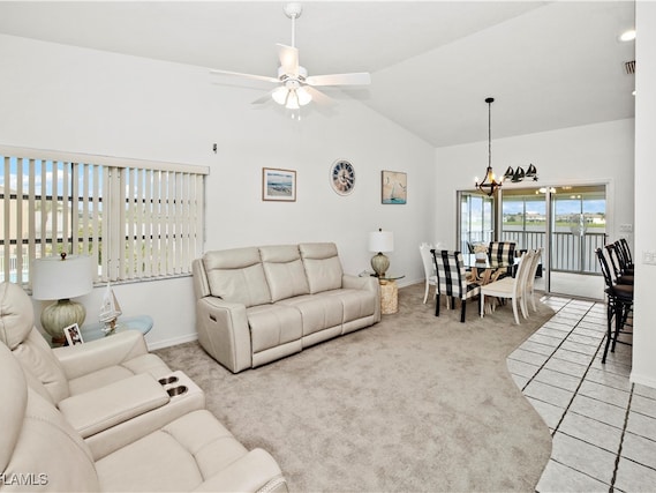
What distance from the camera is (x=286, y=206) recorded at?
15.2 feet

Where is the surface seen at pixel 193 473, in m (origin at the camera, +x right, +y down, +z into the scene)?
(-0.51, 0.86, 1.27)

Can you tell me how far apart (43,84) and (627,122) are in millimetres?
7264

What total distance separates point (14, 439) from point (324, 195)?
447 centimetres

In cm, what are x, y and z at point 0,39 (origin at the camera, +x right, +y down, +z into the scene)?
(-266, -168, 277)

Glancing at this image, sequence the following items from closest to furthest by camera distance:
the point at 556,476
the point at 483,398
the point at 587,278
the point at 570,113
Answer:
1. the point at 556,476
2. the point at 483,398
3. the point at 570,113
4. the point at 587,278

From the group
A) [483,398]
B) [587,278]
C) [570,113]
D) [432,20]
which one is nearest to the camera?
[483,398]

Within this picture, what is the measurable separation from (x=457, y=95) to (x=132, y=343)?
5.13 meters

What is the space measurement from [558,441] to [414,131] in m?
5.60

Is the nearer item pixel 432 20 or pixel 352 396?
pixel 352 396

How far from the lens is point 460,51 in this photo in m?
3.92

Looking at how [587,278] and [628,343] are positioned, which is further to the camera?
[587,278]

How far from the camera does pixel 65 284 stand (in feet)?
8.13

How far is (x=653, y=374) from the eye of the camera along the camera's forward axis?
267cm

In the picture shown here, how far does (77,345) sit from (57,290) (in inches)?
20.3

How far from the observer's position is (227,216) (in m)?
4.07

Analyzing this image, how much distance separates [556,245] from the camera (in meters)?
6.80

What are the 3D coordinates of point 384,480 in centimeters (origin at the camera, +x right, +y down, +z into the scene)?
(31, 126, 179)

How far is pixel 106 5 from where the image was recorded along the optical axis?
2641mm

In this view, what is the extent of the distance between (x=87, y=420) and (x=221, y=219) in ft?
9.22

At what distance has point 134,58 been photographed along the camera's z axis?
3.38 m

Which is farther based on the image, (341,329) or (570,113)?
(570,113)

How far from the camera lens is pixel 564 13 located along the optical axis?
3.13 meters
